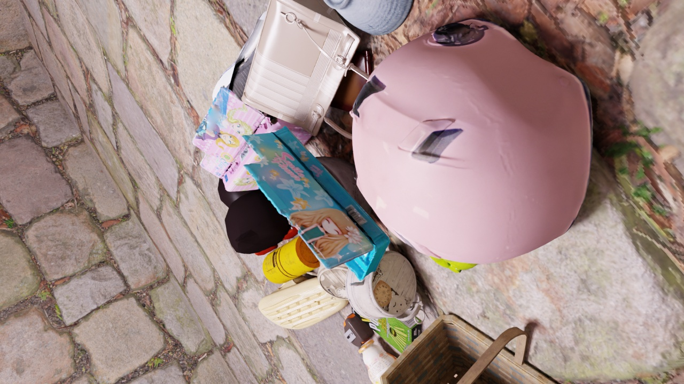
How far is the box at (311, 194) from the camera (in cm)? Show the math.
Endpoints: (254, 134), (373, 272)
Physical span ~ 23.9 cm
Span in pixels = sqrt((373 - 254)**2 + (272 - 134)**2) = 182 px
Focal length ~ 490 px
Depth = focal length * physical span / span in pixels = 490 * 23.9 / 182 = 64.3 cm
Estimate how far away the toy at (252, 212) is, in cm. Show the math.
Endpoints: (218, 181), (276, 245)
Physical span ~ 17.1 cm
Span in pixels = sqrt((276 - 218)**2 + (245 - 181)**2) = 86 px
Depth = focal length * physical span / span in pixels = 490 * 17.1 / 86 = 97.4 cm
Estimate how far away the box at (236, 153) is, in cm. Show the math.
Endpoints: (218, 90), (309, 139)
Physical span ~ 16.8 cm
Span in pixels = sqrt((309 - 218)**2 + (139 - 90)**2) = 103 px
Depth = focal length * physical span / span in pixels = 490 * 16.8 / 103 = 79.9 cm
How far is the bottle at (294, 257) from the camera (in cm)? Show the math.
Endpoints: (265, 276), (310, 250)
Physical span ~ 10.3 cm
Span in pixels = sqrt((310 - 265)**2 + (276 - 250)**2) = 52 px
Depth = focal length * physical span / span in pixels = 490 * 10.3 / 52 = 97.1 cm
